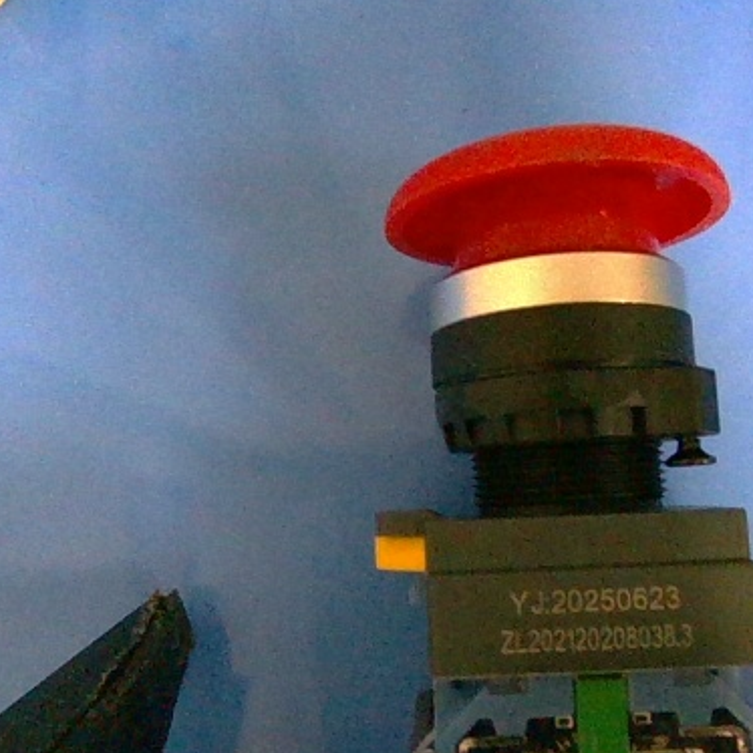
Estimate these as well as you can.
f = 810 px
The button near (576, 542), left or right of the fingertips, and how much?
Right: 0.2 inches.
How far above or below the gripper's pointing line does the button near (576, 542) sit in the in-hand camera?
Up: 0.9 inches.
